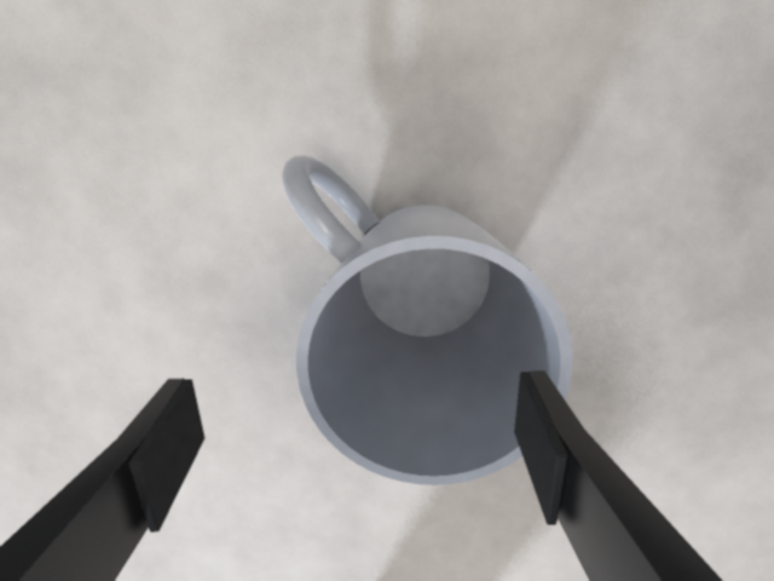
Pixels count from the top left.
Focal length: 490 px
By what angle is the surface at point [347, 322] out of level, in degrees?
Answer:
86°.
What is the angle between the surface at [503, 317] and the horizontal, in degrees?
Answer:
86°.
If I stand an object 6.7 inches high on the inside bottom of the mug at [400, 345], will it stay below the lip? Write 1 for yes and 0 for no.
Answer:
0
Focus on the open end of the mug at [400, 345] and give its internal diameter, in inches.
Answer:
3.3 inches.
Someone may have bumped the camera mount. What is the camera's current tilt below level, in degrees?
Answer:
72°.
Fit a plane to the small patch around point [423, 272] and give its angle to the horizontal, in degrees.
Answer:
0°.
